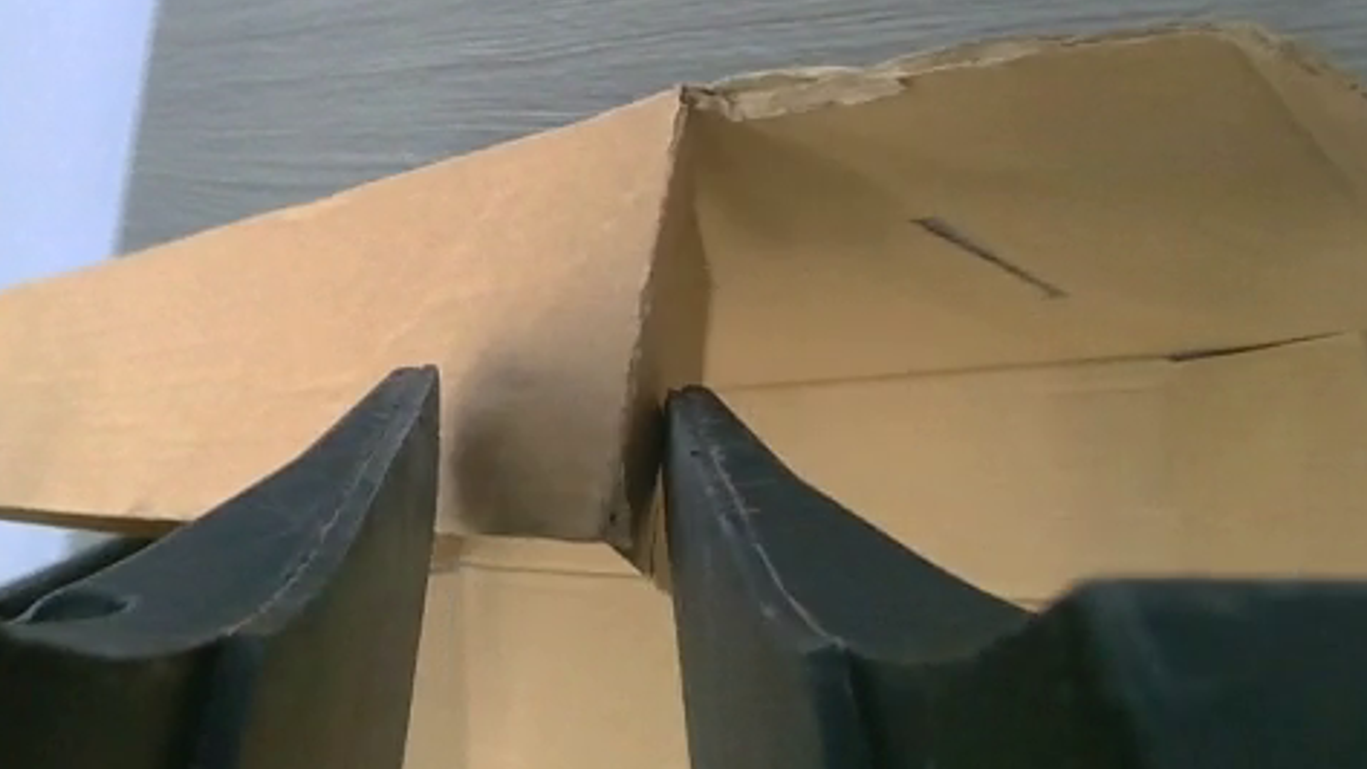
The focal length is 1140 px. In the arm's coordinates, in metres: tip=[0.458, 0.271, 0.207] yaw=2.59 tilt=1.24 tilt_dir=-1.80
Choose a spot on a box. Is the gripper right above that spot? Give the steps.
Box: pixel (1010, 359)
Spot straight below the gripper: (546, 401)
Error right in the picture ≈ -0.007 m (measured in the arm's xy plane; from this camera angle, the point appears right of the landing spot)
Error up in the picture ≈ 0.027 m
Picture right, in the arm's axes = (cos(yaw), sin(yaw)) = (cos(2.59), sin(2.59)) = (-0.852, 0.524)
Picture up, in the arm's axes = (-sin(yaw), cos(yaw)) = (-0.524, -0.852)
Move = error right · picture right + error up · picture up = -0.007 · (-0.852, 0.524) + 0.027 · (-0.524, -0.852) = (-0.008, -0.027) m
New position = tip + move = (0.458, 0.271) + (-0.008, -0.027) = (0.450, 0.244) m
Distance to move = √((-0.008)² + (-0.027)²) = 0.028 m
Lined up (within 0.02 m)? 0.028 ≥ 0.02, so no
